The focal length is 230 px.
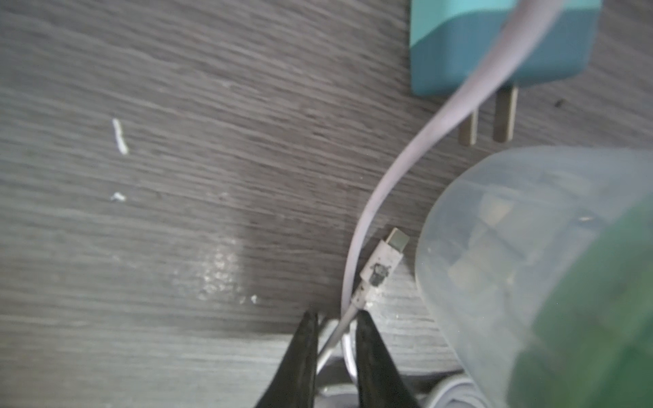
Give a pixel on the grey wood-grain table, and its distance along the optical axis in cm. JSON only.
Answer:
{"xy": [140, 247], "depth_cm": 7.5}

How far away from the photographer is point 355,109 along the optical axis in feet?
0.247

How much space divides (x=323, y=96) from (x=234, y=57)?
0.028 meters

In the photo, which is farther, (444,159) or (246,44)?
(444,159)

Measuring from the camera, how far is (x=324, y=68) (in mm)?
70

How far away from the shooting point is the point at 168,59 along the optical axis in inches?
2.49

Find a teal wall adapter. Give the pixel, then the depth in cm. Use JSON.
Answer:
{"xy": [453, 56], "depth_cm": 5.7}

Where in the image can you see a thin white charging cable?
(356, 302)

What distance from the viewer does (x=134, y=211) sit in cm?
7.2

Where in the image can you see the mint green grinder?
(583, 317)

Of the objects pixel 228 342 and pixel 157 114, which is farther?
pixel 228 342

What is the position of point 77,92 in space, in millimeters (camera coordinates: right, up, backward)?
(-69, 26, -62)

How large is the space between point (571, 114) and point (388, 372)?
4.39 inches

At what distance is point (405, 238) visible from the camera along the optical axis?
90mm

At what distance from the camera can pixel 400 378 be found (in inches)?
2.46

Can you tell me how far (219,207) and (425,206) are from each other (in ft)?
0.248

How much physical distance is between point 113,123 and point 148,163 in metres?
0.013

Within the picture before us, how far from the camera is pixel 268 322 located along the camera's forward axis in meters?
0.090

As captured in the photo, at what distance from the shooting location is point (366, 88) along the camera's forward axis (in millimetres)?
74

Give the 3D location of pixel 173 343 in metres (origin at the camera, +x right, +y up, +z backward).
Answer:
(-0.060, -0.052, -0.086)
